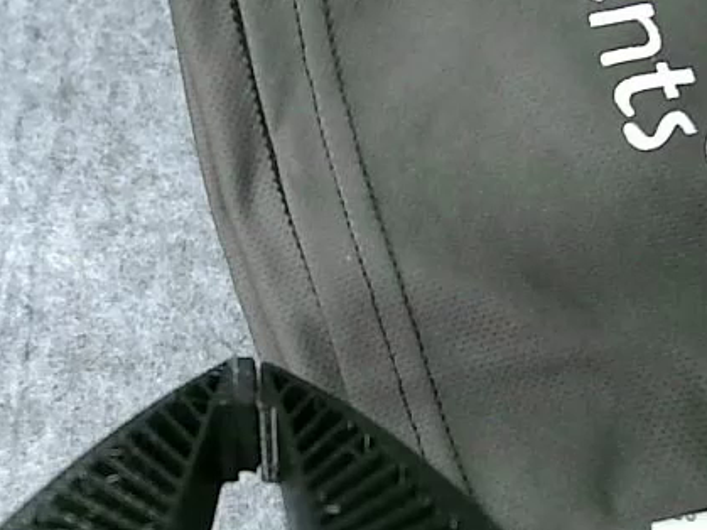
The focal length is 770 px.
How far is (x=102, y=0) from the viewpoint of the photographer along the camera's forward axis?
158 mm

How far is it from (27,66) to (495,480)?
0.131 m

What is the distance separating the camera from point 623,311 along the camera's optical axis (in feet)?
0.525

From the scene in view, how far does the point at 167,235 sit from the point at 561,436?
0.091 metres

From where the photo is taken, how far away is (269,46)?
0.158 metres

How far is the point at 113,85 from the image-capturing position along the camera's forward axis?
0.159m

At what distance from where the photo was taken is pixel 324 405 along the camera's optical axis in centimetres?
11.5

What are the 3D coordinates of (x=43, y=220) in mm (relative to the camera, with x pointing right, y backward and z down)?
(-67, -161, -10)

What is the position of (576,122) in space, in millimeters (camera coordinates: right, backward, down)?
(44, -158, -29)

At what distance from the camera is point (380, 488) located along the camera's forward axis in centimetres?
9.7

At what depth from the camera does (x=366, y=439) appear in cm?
10.6

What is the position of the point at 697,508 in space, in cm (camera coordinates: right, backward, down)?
(6.9, -16.2, 4.9)

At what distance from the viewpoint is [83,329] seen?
0.530 ft

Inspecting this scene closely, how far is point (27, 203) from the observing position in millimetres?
161

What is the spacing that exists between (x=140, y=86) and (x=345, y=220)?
0.052 metres

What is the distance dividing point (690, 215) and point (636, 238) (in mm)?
11

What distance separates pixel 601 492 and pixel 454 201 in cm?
6.6

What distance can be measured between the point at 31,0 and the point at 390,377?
11.0cm
